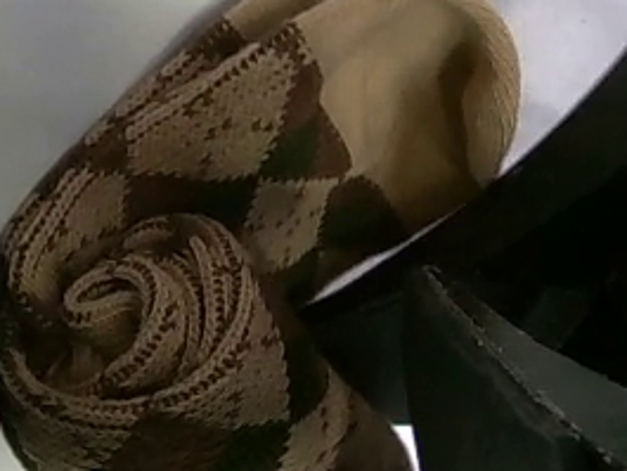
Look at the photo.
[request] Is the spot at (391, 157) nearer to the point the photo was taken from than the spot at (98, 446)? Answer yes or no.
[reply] no
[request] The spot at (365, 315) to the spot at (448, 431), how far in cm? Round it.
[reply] 6cm
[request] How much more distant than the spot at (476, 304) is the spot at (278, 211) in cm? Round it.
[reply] 4cm
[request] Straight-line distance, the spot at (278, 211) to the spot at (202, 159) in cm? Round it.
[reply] 2cm
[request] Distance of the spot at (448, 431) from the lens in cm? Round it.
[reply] 12cm
